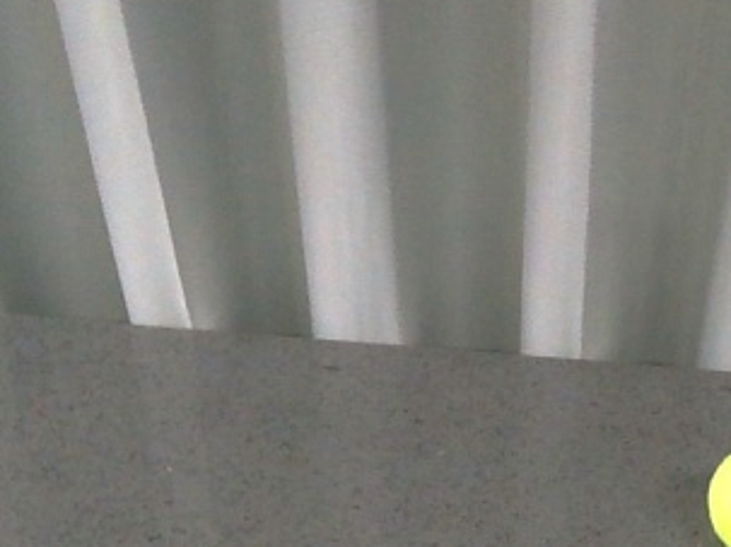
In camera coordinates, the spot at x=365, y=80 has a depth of 0.641 meters.
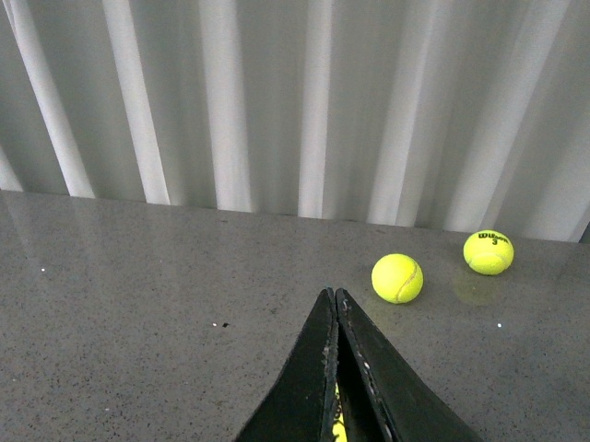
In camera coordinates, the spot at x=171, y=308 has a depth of 0.474 meters.
